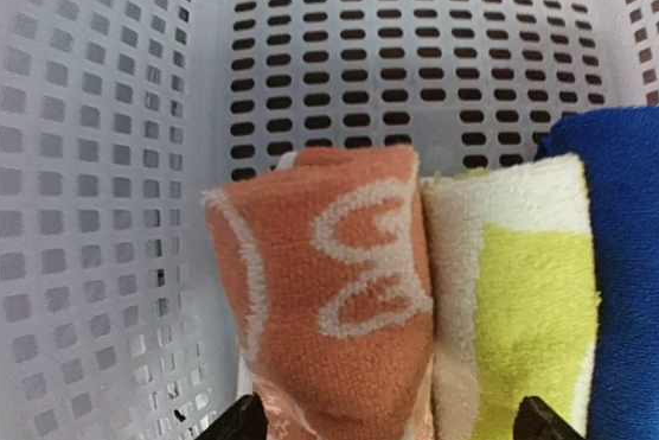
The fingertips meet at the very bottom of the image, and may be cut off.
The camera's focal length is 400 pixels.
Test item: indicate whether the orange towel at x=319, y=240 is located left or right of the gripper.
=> left
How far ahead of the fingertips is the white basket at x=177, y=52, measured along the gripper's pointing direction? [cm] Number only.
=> 9.0
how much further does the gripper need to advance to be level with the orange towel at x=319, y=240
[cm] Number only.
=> 2.0
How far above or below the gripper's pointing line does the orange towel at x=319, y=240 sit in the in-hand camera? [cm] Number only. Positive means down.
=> -4.2
